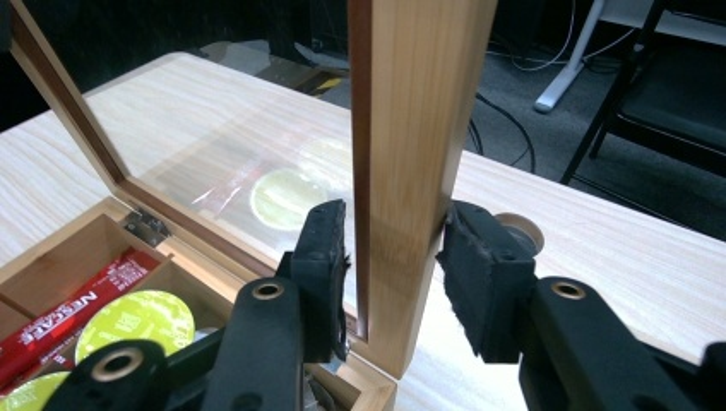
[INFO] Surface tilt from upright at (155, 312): 78 degrees
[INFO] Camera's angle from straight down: 42 degrees
